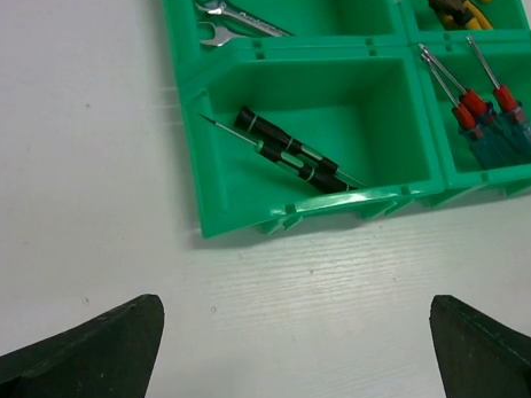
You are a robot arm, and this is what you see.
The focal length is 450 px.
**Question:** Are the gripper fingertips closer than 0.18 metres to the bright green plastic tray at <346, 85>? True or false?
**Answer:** false

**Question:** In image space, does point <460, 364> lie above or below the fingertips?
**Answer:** below

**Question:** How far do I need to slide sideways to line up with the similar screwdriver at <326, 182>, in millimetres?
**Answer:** right: 17 millimetres

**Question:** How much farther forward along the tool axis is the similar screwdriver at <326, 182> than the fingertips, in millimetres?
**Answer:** 199 millimetres

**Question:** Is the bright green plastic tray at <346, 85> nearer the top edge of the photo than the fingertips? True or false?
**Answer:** true

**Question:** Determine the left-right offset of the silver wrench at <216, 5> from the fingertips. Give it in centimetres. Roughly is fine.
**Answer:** left: 8 centimetres

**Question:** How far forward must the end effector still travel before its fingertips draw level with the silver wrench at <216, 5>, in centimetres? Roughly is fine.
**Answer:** 33 centimetres

